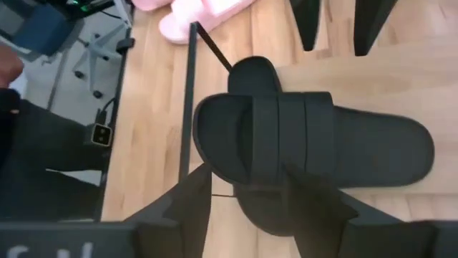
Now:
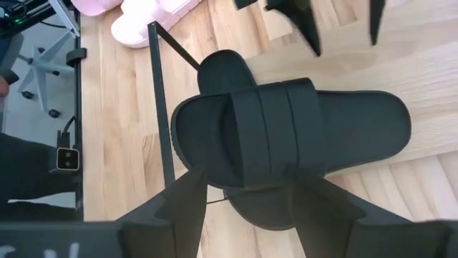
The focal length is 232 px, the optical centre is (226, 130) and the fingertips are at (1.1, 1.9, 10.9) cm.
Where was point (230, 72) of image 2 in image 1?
[258, 77]
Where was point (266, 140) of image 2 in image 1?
[277, 144]
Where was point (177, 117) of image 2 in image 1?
[200, 112]
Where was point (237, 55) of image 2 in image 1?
[268, 62]
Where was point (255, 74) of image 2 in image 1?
[282, 82]
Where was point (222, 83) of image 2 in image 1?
[249, 86]
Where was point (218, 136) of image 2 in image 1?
[234, 134]
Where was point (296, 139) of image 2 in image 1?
[306, 148]
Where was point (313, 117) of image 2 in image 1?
[326, 130]
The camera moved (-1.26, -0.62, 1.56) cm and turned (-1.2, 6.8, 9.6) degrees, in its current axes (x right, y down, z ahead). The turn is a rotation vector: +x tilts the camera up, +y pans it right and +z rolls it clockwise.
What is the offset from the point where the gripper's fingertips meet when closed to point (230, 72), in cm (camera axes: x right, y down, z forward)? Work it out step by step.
Match in image 1: (258, 77)
Lens distortion: small
Corrected for the turn = (258, 77) rotated by (1.2, -6.8, -9.6) degrees = (221, 70)
Parallax in x = 221 - 230 = -9 px, too small to triangulate
Depth: about 33.4 cm
Right of the camera = (x - centre x) * depth / focal length = (230 - 226) * 33.4 / 232 = 0.6 cm
Down from the camera = (y - centre y) * depth / focal length = (72 - 130) * 33.4 / 232 = -8.3 cm
From the fingertips = (right, down, depth) - fingertips = (0.6, -8.3, 33.4) - (1.1, 1.9, 10.9) = (-0.5, -10.2, 22.5) cm
If I closed now, would that point be between the fingertips? no
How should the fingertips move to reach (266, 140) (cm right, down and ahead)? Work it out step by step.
Match in image 1: (277, 144)
Lens distortion: small
Corrected for the turn = (277, 144) rotated by (1.2, -6.8, -9.6) degrees = (250, 133)
Parallax in x = 250 - 266 = -16 px
Pixels from centre = 250 - 226 = 24 px
Depth = (focal length * move right - pixels from centre * move ahead) / parallax = (232 * (-1.26) - 24 * 1.56) / (-16) = (-292.32 - 37.44) / (-16) = -329.76 / (-16) = 20.6 cm
Right of the camera = (x - centre x) * depth / focal length = (266 - 226) * 20.6 / 232 = 3.6 cm
Down from the camera = (y - centre y) * depth / focal length = (140 - 130) * 20.6 / 232 = 0.9 cm
From the fingertips = (right, down, depth) - fingertips = (3.6, 0.9, 20.6) - (1.1, 1.9, 10.9) = (2.5, -1.0, 9.7) cm
If I closed now, would that point be between the fingertips? no
